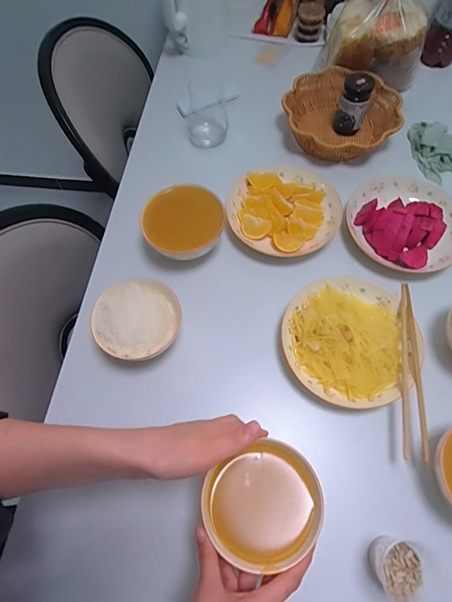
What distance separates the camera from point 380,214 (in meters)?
0.630

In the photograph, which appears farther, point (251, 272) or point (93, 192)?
point (93, 192)

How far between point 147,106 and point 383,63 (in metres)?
0.533

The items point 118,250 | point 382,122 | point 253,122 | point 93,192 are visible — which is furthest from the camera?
point 93,192

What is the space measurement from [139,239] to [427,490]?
604mm

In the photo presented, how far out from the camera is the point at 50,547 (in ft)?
1.580

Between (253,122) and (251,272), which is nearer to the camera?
(251,272)

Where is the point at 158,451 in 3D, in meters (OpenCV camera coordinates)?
(-0.059, 0.133, 0.315)

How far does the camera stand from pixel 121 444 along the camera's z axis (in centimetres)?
31.2

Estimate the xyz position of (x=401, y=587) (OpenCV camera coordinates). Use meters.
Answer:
(0.203, 0.333, 0.416)

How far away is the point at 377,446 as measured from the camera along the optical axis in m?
0.527

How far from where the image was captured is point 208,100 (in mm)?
814

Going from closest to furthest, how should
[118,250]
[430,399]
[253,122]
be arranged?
[430,399] < [118,250] < [253,122]

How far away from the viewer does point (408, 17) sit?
69.6cm

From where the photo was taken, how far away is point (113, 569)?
0.482 m

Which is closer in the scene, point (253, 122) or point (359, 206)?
point (359, 206)

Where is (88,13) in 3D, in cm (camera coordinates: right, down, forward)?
(-32.4, -67.9, 84.4)

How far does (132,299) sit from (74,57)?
2.129 ft

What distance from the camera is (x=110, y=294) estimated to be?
551 mm

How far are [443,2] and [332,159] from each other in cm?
44.7

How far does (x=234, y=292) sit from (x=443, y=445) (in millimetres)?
407

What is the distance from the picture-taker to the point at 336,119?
0.754m

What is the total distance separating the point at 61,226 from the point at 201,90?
0.433 metres
